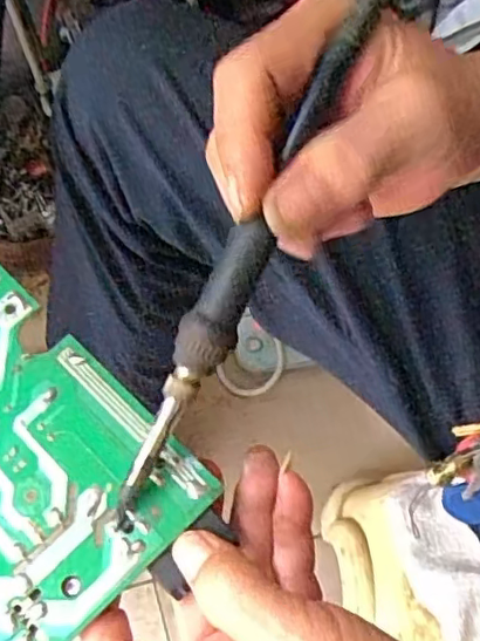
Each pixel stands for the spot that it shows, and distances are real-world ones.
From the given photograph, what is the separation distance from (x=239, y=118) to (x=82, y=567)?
17.0cm

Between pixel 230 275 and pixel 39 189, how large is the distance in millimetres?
655

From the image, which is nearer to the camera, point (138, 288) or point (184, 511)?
point (184, 511)

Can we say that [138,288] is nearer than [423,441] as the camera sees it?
No

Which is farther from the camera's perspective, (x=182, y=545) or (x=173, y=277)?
(x=173, y=277)

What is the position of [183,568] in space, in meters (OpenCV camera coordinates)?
(-0.021, 0.091, 0.252)

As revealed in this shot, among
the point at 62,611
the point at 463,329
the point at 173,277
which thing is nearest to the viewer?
the point at 62,611

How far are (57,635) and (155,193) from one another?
0.870ft

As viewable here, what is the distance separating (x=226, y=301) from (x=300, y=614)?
0.350ft

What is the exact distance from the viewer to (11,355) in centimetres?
29.6

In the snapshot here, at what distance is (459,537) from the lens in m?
0.503

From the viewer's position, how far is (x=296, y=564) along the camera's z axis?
0.897 ft

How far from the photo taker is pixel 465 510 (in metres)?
0.458

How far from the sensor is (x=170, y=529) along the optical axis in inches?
10.16

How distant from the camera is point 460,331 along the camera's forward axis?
432 mm

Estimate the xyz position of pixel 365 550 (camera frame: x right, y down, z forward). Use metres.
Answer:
(0.118, 0.218, 0.669)

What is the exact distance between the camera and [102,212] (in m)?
0.467

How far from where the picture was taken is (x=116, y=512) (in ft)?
0.859

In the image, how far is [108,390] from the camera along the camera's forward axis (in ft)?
0.933

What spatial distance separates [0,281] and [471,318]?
269 mm

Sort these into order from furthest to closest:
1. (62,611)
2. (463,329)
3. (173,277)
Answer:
1. (173,277)
2. (463,329)
3. (62,611)

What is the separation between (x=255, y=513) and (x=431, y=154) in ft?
0.479

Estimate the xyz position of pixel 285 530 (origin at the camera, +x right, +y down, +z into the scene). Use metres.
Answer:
(0.018, 0.083, 0.275)
